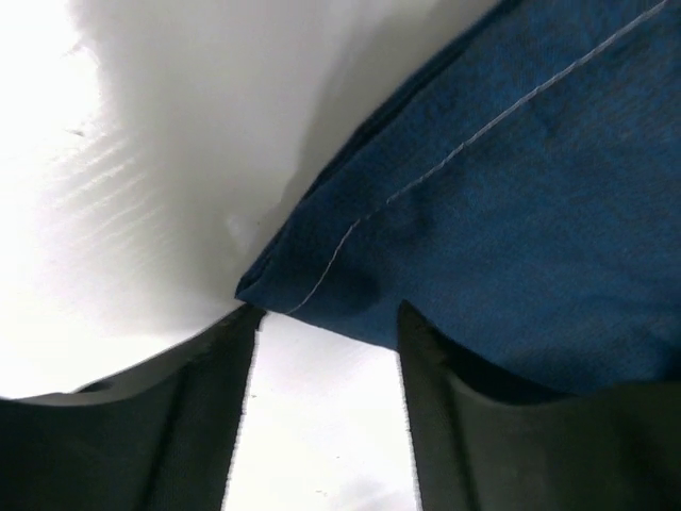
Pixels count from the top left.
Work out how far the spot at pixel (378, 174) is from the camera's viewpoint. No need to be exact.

12cm

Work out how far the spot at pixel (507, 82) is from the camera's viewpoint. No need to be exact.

11cm

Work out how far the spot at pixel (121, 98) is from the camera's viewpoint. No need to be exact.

9cm

